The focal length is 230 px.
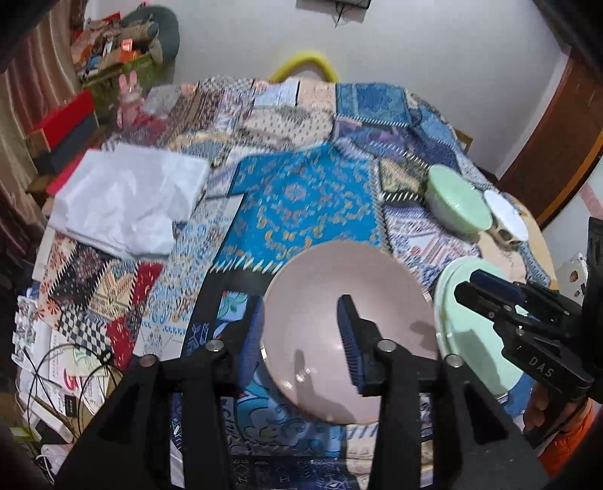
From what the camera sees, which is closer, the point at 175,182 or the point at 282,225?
the point at 282,225

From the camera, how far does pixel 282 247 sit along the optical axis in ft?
0.830

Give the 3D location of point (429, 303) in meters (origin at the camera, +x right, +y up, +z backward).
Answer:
(0.121, -0.057, -0.194)

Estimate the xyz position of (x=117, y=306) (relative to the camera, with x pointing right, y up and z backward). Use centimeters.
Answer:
(-32.4, -10.9, -29.8)

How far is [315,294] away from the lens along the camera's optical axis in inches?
7.63

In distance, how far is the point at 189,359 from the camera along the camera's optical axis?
0.067 m

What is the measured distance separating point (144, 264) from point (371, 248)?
0.345 metres

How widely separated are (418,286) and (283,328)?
0.433 ft

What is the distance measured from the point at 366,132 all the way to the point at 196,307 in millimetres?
467

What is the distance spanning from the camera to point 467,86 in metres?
1.097

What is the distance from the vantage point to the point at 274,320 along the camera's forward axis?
0.164 m

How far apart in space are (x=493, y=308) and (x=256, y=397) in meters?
0.200

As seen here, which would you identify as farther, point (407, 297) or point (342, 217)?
point (342, 217)

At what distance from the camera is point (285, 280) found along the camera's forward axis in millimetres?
180

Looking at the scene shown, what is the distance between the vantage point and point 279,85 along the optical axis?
2.200ft

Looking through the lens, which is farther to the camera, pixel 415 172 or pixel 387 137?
pixel 387 137

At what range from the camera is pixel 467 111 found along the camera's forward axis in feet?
4.216

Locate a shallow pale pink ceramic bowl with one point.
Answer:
(332, 301)
